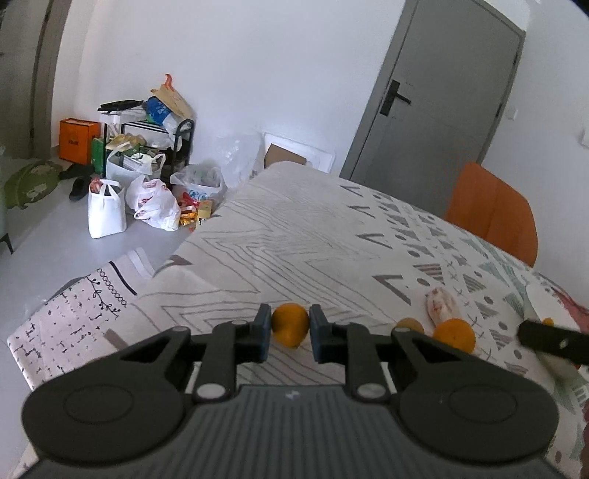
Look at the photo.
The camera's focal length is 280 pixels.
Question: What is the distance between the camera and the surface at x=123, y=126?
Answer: Around 1.507m.

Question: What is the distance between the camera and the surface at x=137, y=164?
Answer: Around 1.291m.

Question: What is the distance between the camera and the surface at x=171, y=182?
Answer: Around 1.497m.

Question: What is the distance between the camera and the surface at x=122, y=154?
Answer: Around 1.314m.

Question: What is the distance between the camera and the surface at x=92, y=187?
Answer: Around 1.044m.

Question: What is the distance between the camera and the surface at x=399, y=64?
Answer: Around 1.280m.

